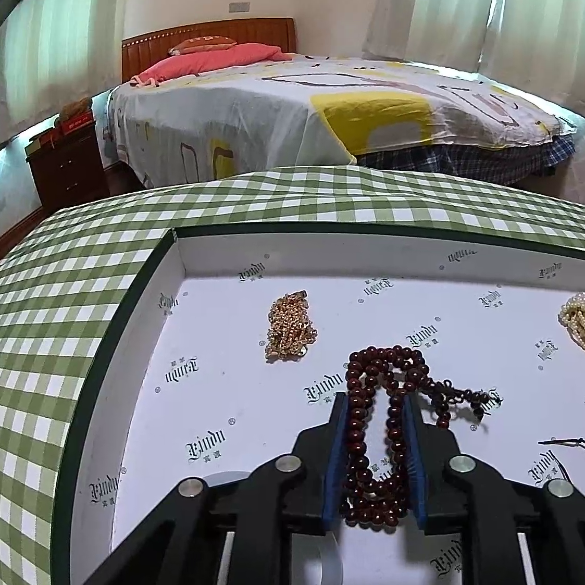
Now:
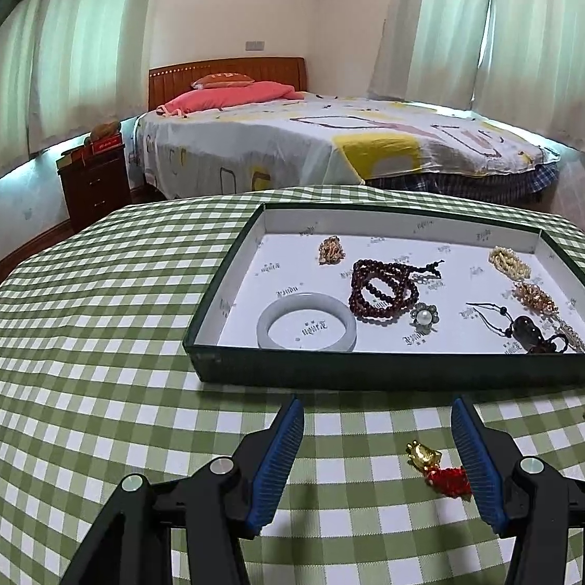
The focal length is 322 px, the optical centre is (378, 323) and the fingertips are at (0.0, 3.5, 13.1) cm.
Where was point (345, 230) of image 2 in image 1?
[322, 266]
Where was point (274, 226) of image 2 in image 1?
[197, 265]
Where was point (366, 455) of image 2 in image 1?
out of view
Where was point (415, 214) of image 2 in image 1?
[444, 238]
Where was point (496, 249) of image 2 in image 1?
[573, 304]
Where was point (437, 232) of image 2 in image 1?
[479, 266]
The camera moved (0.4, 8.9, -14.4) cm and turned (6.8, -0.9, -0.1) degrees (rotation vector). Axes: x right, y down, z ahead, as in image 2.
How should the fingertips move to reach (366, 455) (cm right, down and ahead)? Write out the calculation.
In image 1: out of view, so can't triangulate
Depth by eye ≈ 16.0 cm
Right of the camera ≈ -0.6 cm
Down from the camera ≈ 7.0 cm
From the fingertips = (right, down, depth) - fingertips = (-0.6, 7.0, 16.0) - (0.0, 3.5, 13.1) = (-0.6, 3.5, 2.9) cm
Is that point where the fingertips would close? no
